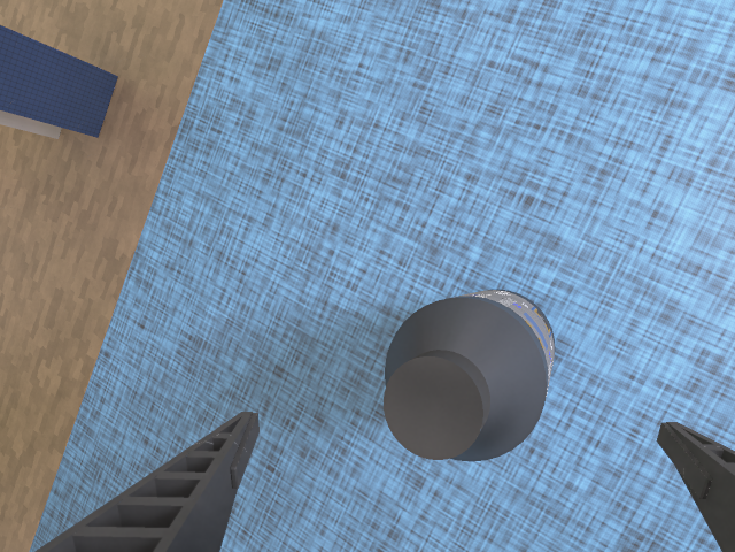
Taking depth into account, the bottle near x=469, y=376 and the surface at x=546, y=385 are 4.6 cm apart.
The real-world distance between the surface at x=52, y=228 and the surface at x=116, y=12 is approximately 69.9 cm.
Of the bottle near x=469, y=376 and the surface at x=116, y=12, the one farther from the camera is the surface at x=116, y=12.
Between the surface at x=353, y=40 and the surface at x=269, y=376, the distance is 21.4 cm.
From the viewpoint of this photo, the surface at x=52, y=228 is 165.0 cm away.
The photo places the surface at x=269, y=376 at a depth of 32.4 cm.
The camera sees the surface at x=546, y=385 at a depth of 17.0 cm.
